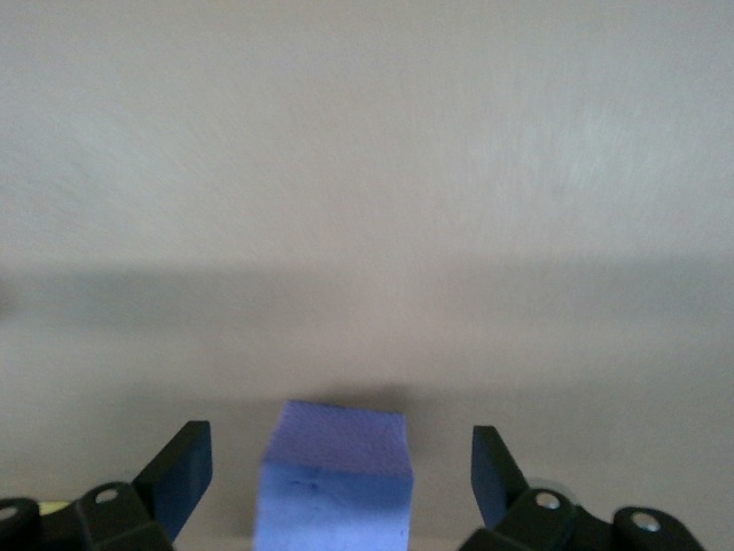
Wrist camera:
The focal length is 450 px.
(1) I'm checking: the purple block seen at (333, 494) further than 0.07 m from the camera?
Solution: Yes.
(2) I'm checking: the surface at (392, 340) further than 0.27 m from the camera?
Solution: No.
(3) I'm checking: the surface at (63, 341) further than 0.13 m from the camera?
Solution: Yes.
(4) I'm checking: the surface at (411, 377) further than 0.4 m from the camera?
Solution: No.
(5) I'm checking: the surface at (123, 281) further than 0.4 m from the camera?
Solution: No.
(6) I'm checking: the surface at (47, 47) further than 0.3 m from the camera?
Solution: No.
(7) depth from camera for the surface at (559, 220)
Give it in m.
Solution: 0.205 m.
